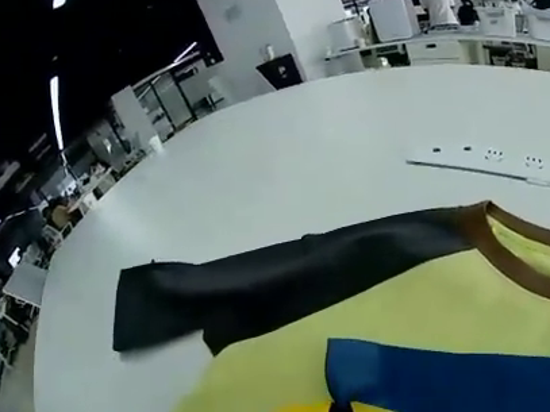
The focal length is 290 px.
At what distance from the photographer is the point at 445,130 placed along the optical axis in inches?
11.76

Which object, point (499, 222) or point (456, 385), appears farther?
point (499, 222)

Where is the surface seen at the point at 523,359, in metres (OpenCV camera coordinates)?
(0.112, 0.065, 0.077)

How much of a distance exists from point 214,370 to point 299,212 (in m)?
0.163

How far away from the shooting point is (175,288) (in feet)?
0.799

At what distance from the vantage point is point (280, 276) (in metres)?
0.196

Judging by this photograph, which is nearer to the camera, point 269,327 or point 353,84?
point 269,327

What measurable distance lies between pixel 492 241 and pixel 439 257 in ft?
0.127

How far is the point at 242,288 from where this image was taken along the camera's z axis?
0.670ft

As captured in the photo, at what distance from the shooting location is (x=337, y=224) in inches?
9.09

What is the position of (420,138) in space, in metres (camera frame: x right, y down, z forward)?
(0.167, -0.089, 0.303)

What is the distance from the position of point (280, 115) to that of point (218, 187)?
1.064ft

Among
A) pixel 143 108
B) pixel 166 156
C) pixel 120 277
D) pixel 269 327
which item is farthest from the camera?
pixel 143 108

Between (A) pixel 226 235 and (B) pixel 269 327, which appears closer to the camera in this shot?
(B) pixel 269 327

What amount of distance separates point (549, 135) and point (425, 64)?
1.839 metres

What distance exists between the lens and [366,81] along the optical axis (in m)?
0.674

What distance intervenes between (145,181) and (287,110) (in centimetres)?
48.7

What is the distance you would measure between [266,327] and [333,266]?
60mm

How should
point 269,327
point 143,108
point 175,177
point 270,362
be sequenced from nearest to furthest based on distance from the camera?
point 270,362 < point 269,327 < point 175,177 < point 143,108

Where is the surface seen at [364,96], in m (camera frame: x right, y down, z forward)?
(0.173, -0.239, 0.552)

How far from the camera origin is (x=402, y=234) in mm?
179

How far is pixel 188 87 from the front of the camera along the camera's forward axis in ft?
18.889

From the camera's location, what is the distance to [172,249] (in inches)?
13.44
